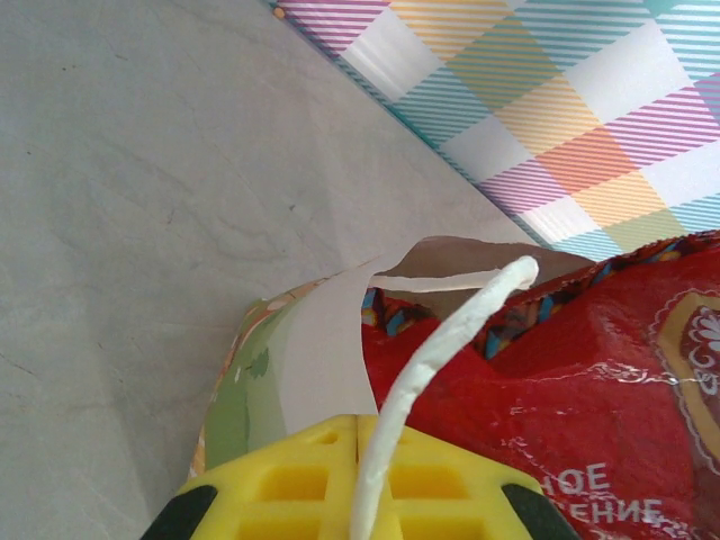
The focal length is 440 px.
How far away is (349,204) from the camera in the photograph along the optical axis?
465 millimetres

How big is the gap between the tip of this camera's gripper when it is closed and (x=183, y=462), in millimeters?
274

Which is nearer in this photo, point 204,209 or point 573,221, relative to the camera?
point 204,209

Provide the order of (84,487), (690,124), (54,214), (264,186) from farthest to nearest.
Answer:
(690,124), (264,186), (54,214), (84,487)

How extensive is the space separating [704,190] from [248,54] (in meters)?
0.56

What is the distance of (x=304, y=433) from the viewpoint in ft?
0.26

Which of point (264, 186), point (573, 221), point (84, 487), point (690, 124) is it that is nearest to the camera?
point (84, 487)

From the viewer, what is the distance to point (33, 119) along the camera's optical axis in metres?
0.30

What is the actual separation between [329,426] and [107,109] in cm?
34.9

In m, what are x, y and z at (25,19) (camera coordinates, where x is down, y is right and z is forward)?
(-0.181, -0.236, 0.315)

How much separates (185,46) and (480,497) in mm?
434

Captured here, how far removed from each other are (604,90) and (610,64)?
31 millimetres

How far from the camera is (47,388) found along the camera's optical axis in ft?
0.91

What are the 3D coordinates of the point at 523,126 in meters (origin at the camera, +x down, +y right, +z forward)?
(-0.176, 0.206, 0.533)

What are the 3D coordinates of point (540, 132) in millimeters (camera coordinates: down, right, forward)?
(-169, 227, 533)

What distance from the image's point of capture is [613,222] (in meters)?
0.63

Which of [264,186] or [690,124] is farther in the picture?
[690,124]

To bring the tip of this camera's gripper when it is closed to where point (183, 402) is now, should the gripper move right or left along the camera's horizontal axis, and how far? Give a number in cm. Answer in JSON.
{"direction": "left", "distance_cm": 12.6}

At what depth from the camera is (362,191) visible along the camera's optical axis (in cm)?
48.0

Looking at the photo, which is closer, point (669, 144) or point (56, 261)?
point (56, 261)

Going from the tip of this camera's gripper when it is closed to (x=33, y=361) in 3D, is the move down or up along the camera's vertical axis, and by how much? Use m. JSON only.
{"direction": "down", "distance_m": 0.022}

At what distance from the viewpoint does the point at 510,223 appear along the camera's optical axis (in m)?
0.65

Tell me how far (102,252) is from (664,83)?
21.35 inches

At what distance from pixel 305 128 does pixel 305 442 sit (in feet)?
1.36

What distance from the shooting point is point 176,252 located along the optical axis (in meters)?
0.34

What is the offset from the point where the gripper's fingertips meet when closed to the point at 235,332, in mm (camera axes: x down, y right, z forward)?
(15, -97, 268)

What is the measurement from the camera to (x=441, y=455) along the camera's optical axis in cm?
7.1
